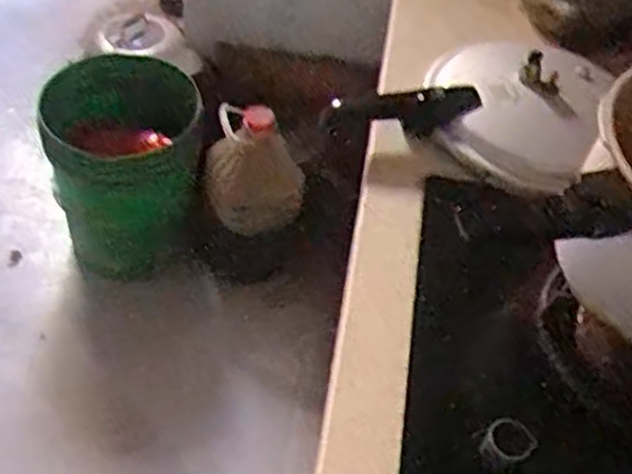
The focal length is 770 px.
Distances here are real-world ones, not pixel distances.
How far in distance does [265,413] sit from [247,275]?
1.058ft

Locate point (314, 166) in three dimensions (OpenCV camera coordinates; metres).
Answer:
(-0.004, -0.143, 1.555)

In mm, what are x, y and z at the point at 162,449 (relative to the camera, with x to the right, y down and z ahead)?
(-293, 405, 1454)

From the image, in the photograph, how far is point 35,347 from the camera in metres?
1.571

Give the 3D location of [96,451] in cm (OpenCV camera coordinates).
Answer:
(-41.4, 40.4, 143.2)

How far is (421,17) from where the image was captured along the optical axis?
1148 millimetres

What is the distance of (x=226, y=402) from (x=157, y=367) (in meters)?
0.160

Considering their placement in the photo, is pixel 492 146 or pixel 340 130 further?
pixel 340 130

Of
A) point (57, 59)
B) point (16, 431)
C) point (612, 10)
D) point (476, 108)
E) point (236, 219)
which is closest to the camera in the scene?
point (476, 108)

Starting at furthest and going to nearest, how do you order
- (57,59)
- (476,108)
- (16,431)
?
(57,59) → (16,431) → (476,108)

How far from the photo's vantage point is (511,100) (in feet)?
3.048

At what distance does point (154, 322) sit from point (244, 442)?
320 millimetres

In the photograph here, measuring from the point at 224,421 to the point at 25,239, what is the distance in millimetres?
630

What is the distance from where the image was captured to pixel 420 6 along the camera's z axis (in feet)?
3.786

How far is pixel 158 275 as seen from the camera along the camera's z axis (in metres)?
1.645

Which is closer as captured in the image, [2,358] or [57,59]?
[2,358]

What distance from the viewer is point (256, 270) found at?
5.546 ft

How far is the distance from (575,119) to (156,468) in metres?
0.969

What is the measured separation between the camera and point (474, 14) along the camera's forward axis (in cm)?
113.8

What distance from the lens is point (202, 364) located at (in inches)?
61.51

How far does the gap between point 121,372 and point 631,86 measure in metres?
1.143

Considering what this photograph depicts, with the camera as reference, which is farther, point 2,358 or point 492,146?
point 2,358

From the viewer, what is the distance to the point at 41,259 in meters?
1.681
